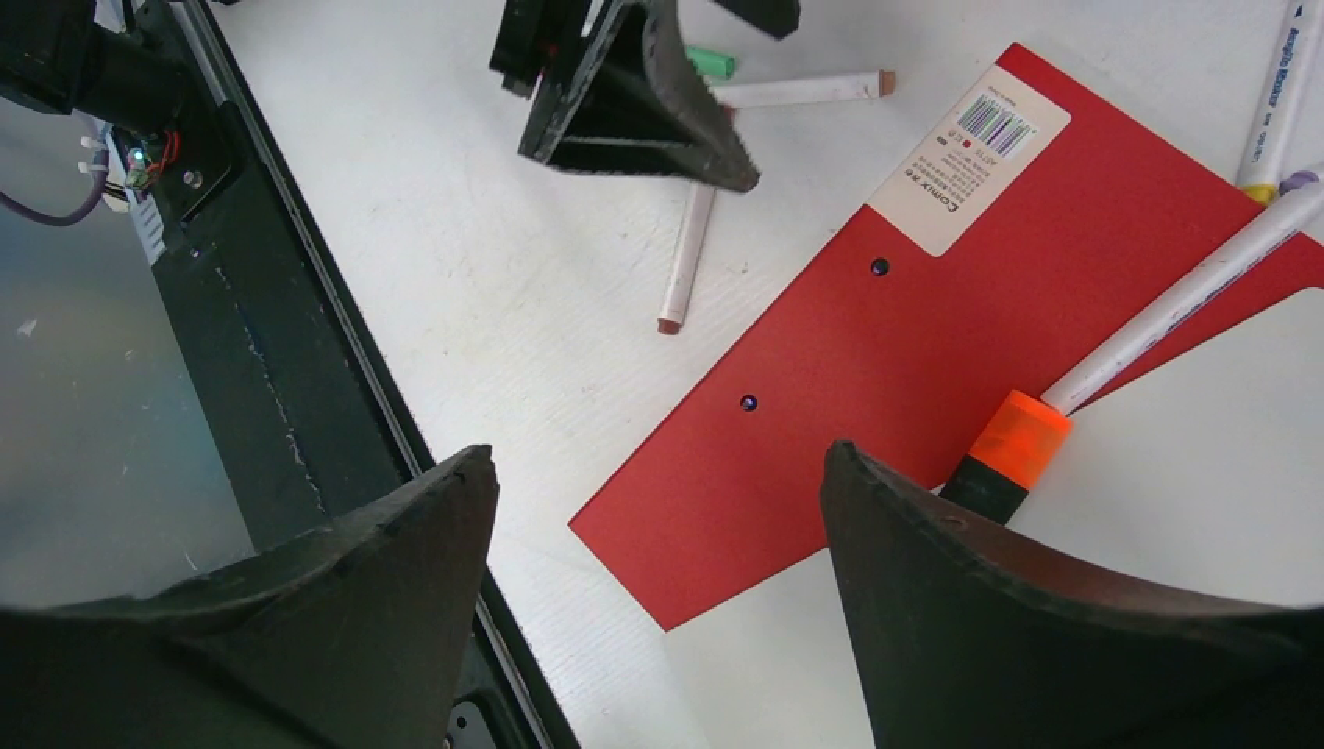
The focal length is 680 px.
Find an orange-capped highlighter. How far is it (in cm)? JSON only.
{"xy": [1018, 443], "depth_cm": 26.7}
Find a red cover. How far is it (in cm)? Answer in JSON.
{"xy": [879, 359], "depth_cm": 30.1}
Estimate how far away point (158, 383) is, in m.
0.501
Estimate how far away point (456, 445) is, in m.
0.398
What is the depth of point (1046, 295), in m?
0.280
